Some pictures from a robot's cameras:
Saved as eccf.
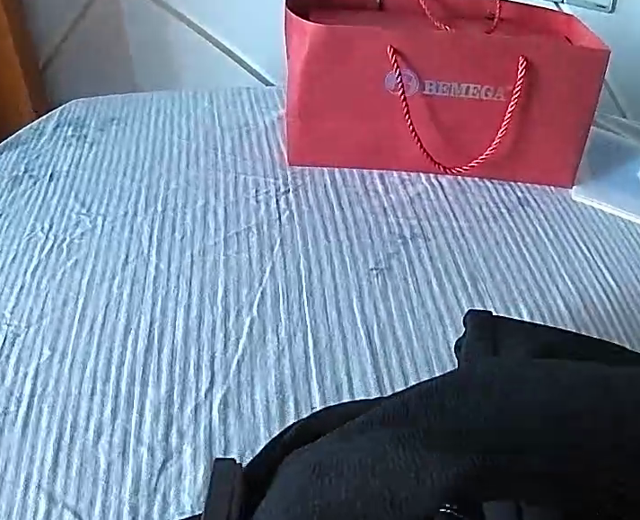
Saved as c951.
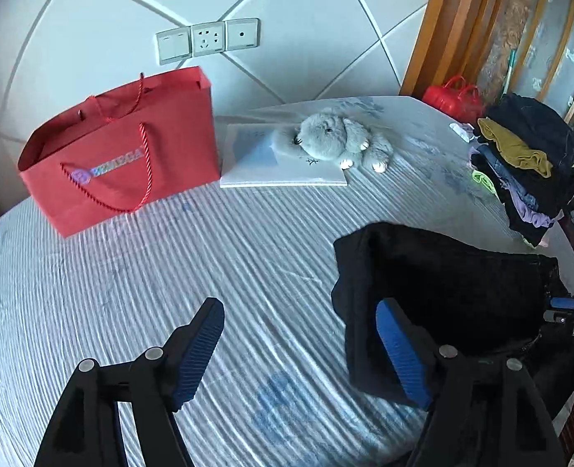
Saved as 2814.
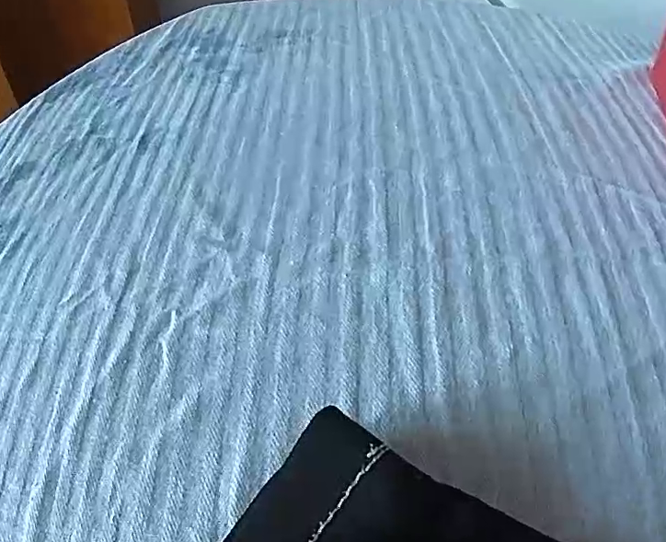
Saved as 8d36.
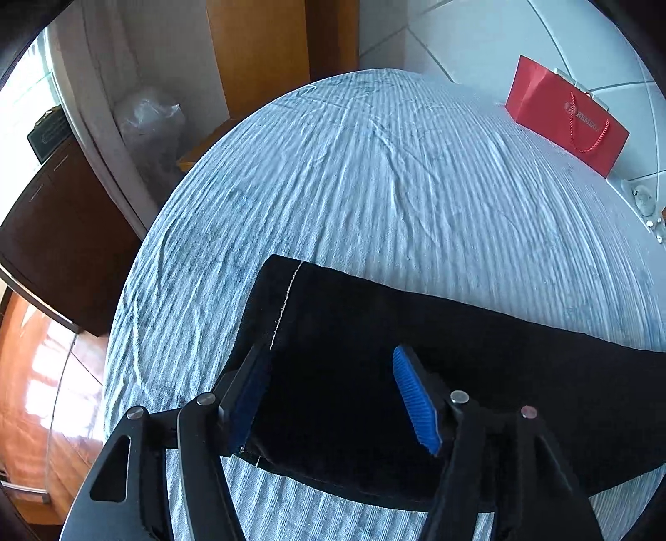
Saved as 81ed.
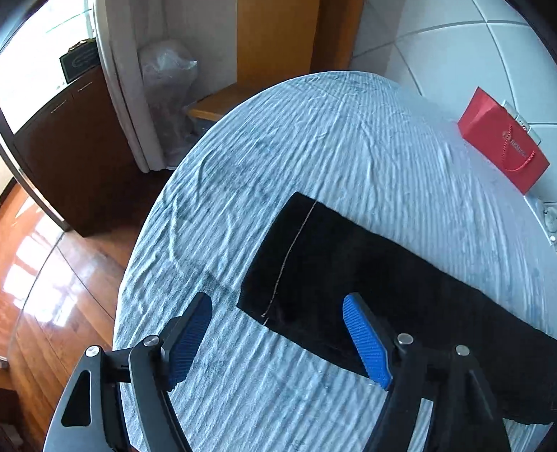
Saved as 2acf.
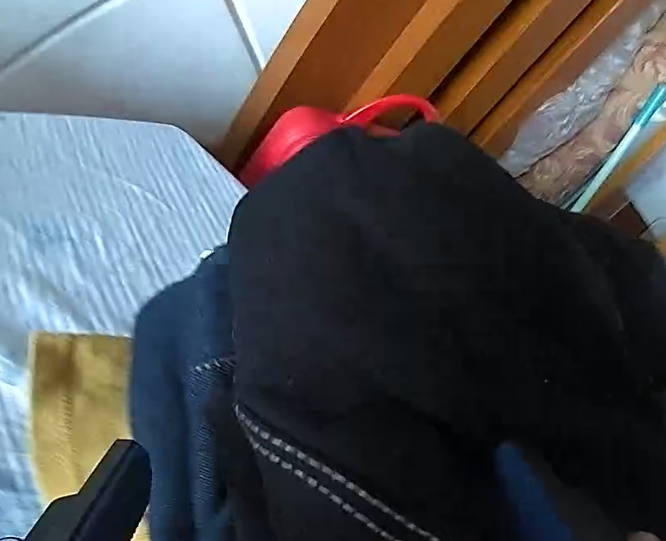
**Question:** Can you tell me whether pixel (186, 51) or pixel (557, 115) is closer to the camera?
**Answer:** That would be pixel (186, 51).

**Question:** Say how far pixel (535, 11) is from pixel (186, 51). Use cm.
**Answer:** About 44.6cm.

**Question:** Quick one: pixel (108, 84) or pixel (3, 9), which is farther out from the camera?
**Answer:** I'd go with pixel (108, 84).

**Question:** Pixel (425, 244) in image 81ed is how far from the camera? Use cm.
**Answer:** 19.6cm.

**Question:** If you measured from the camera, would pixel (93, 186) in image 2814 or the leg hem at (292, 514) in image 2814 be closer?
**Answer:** The leg hem at (292, 514) in image 2814 is closer to the camera.

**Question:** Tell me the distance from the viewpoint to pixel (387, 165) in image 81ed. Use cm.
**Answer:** Roughly 25.6cm.

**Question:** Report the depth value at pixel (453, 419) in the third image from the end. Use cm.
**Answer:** Looks like 6.5cm.

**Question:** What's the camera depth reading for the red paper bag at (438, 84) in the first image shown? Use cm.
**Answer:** I'd say 42.5cm.

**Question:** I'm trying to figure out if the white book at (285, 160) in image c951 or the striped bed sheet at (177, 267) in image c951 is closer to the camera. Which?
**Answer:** The striped bed sheet, I think.

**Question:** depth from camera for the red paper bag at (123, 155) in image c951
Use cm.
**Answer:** Roughly 24.7cm from the viewpoint.

